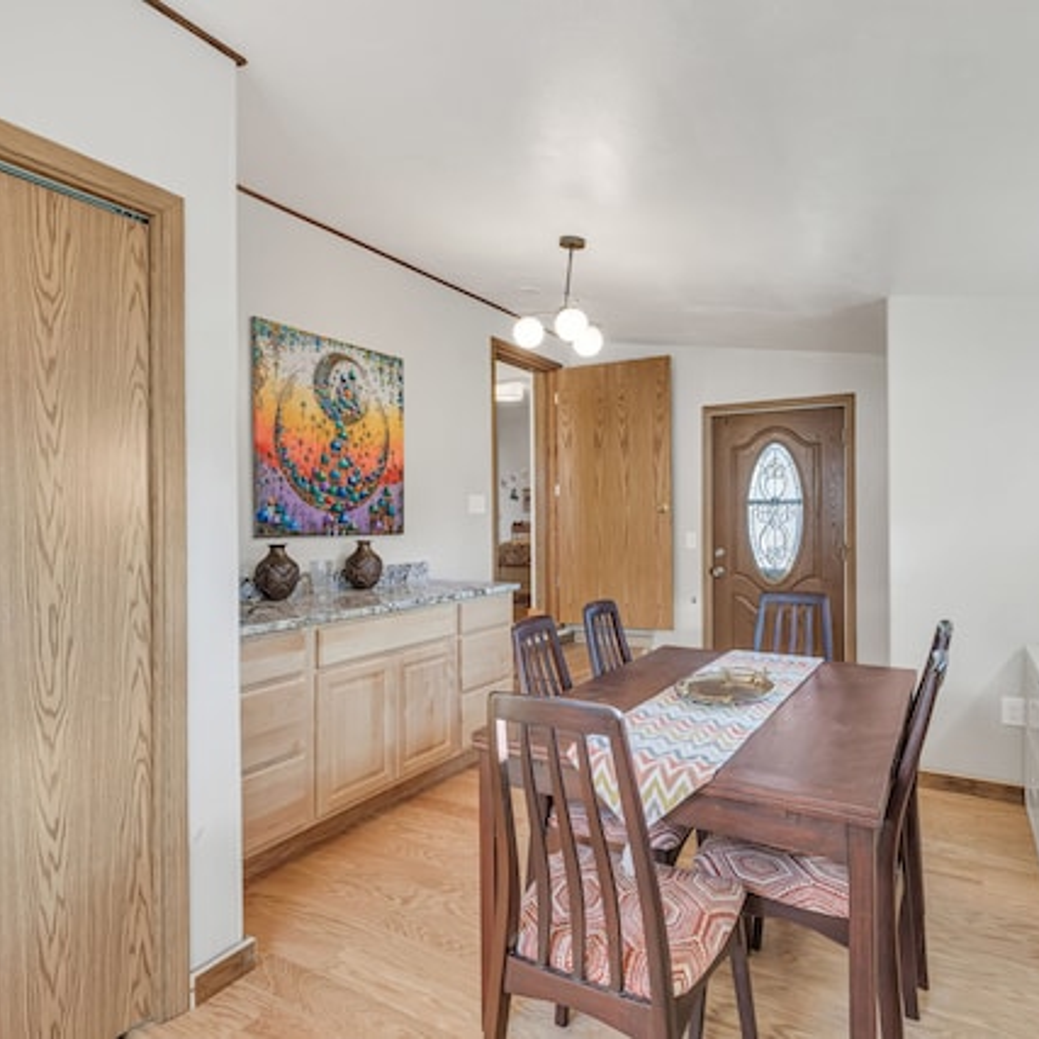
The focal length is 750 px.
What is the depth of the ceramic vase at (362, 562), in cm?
344.5
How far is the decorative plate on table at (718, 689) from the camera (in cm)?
227.7
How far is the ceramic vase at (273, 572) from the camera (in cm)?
298.4
